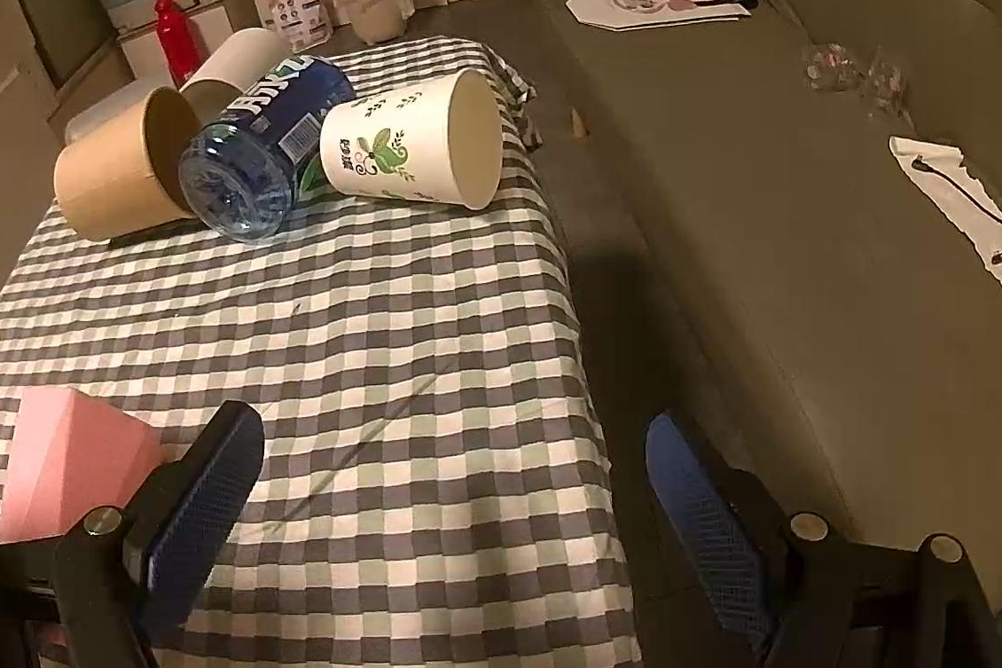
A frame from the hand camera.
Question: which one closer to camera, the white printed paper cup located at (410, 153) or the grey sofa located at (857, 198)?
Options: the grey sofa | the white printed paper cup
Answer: the white printed paper cup

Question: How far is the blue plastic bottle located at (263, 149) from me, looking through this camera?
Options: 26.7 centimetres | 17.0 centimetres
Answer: 26.7 centimetres

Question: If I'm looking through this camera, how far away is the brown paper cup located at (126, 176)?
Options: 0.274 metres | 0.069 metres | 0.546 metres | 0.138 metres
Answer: 0.274 metres

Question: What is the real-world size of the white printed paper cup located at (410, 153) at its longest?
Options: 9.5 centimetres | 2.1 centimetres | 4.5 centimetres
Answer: 9.5 centimetres

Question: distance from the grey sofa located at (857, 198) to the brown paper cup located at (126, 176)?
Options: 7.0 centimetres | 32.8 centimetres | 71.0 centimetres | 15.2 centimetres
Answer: 71.0 centimetres

